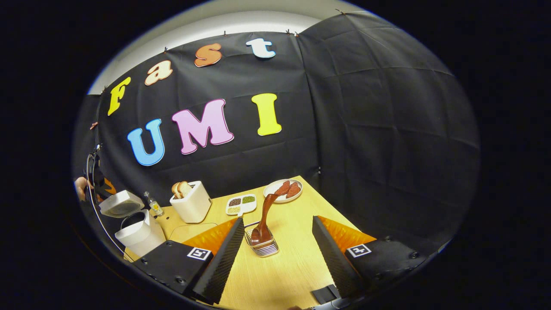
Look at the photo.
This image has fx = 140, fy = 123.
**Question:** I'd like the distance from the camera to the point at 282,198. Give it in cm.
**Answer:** I'd say 64.0 cm.

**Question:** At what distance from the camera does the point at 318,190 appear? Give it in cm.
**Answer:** About 116.4 cm.

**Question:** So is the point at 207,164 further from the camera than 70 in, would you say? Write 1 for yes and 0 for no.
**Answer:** 0

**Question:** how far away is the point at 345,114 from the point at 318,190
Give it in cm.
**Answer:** It's about 76.4 cm.

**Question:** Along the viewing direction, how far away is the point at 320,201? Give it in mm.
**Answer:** Depth: 554 mm.

